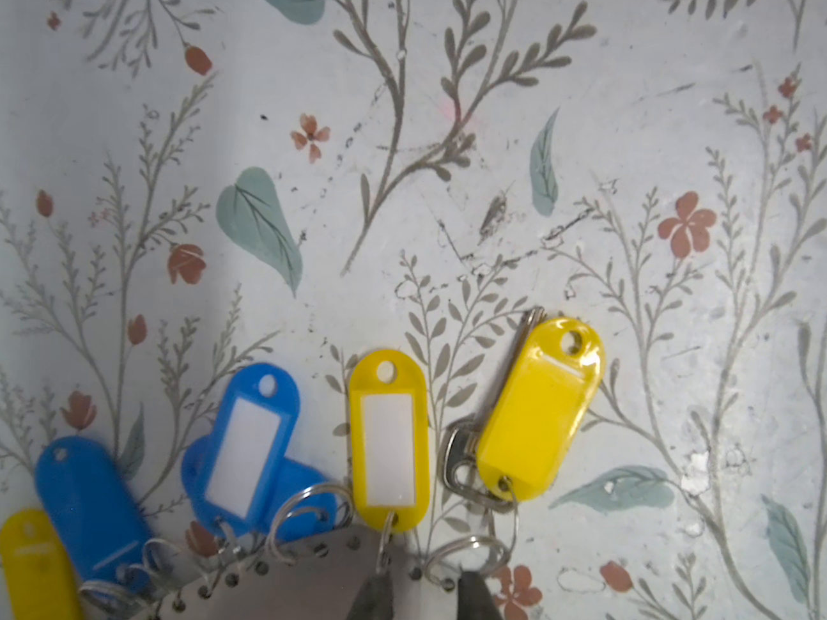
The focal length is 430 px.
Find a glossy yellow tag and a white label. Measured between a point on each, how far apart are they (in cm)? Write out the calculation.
Glossy yellow tag: pixel (555, 377), depth: about 11.3 cm
White label: pixel (385, 409), depth: about 12.2 cm
Difference in the image plane: about 4.7 cm
Depth difference = 12.2 - 11.3 = 0.9 cm
Distance = sqrt(difference in the image plane^2 + depth difference^2) = sqrt(4.7^2 + 0.9^2) = 4.8 cm
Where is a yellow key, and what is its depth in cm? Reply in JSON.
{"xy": [39, 576], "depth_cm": 13.5}
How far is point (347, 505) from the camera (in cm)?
12.8
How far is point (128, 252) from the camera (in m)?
0.127
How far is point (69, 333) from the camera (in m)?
0.131
